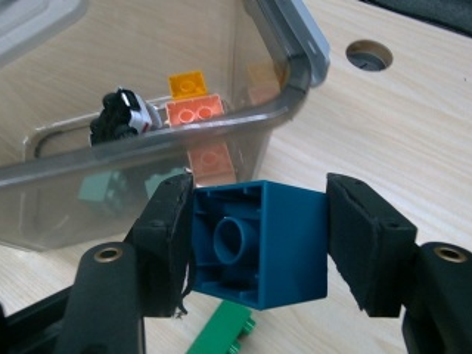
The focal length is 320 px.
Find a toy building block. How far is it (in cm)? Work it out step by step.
Location: (186, 83)
Endpoints: (169, 88), (204, 82)
Size in pixels = √((204 − 169)² + (88 − 82)²) = 36 px
True size ≈ 3.3 cm
Depth = focal length × true size ÷ size in pixels = 320 × 3.3 ÷ 36 = 29.3 cm
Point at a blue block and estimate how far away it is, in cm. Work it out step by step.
Location: (260, 226)
Endpoints: (259, 182), (259, 309)
Size in pixels = 309 − 182 = 127 px
True size ≈ 3.2 cm
Depth = focal length × true size ÷ size in pixels = 320 × 3.2 ÷ 127 = 8.1 cm
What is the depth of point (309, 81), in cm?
15.5
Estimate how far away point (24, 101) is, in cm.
27.9
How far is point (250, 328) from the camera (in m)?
0.197
